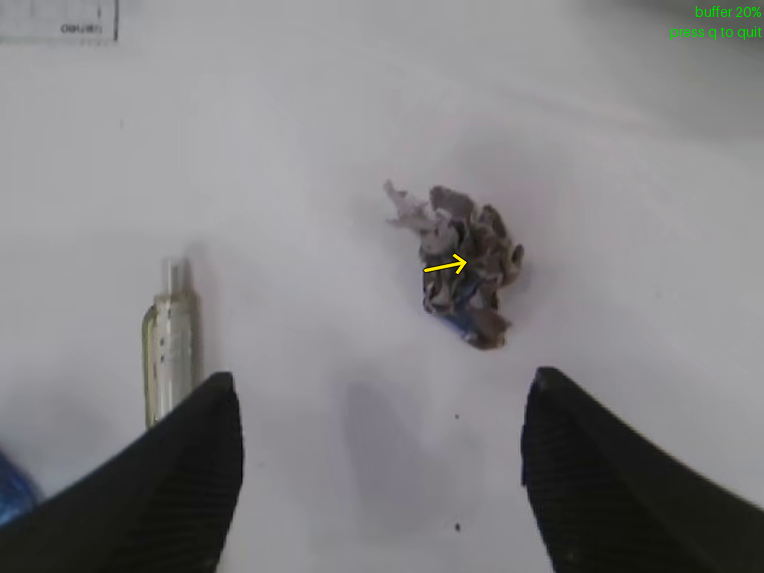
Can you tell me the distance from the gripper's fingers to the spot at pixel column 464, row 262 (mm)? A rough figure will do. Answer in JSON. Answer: {"answer_mm": 51}
